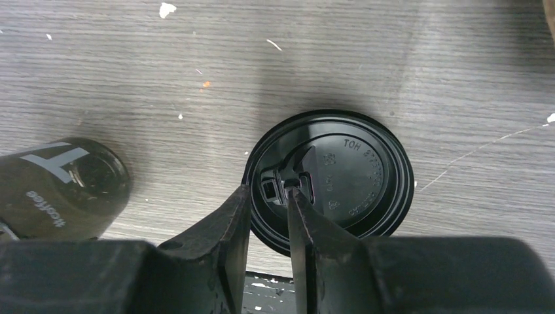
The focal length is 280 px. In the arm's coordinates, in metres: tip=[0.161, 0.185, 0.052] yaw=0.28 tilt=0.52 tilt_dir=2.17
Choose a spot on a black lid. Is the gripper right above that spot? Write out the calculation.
Black lid: pixel (328, 153)
Spot straight below the gripper: (271, 185)
Error right in the picture ≈ 0.030 m
Error up in the picture ≈ 0.018 m
Picture right, in the arm's axes = (cos(yaw), sin(yaw)) = (cos(0.28), sin(0.28)) = (0.961, 0.276)
Picture up, in the arm's axes = (-sin(yaw), cos(yaw)) = (-0.276, 0.961)
Move = error right × picture right + error up × picture up = 0.030 × (0.961, 0.276) + 0.018 × (-0.276, 0.961) = (0.024, 0.026) m
New position = tip + move = (0.161, 0.185) + (0.024, 0.026) = (0.185, 0.211) m
Length of the move = √(0.024² + 0.026²) = 0.035 m
Lined up (within 0.02 m)? 0.035 ≥ 0.02, so no
